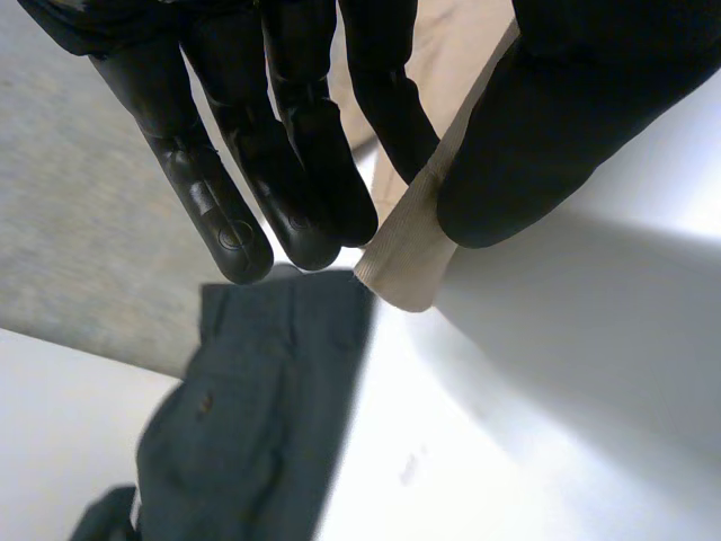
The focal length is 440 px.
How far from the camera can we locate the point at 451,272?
0.267 meters

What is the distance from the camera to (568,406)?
175mm

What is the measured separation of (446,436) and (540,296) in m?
0.082

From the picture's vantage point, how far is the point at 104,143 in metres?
0.627

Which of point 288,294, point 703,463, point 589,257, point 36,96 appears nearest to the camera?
point 703,463

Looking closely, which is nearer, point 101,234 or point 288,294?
point 288,294

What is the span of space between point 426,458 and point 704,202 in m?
0.165

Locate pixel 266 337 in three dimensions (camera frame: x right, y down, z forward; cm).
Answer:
(-7.9, 5.2, 36.6)

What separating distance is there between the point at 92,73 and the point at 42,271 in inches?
11.47

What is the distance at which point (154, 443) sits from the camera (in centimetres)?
38.5

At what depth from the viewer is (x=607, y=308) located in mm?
177

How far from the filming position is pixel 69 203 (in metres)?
0.632

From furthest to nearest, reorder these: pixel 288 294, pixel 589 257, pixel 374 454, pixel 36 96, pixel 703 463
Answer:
1. pixel 36 96
2. pixel 288 294
3. pixel 374 454
4. pixel 589 257
5. pixel 703 463

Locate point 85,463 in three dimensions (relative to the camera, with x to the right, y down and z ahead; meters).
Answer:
(-0.305, 0.209, 0.483)

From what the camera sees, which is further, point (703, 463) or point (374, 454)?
point (374, 454)

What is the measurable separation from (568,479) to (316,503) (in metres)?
0.172

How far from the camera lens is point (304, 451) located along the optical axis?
29.7 cm

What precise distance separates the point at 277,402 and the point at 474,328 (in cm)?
16.4

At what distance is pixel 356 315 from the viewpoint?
0.999 feet

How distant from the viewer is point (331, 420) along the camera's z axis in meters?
0.292

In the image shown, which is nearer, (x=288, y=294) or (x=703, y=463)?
(x=703, y=463)

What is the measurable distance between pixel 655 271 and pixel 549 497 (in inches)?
3.74

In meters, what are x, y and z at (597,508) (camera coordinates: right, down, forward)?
(0.082, 0.082, 0.152)
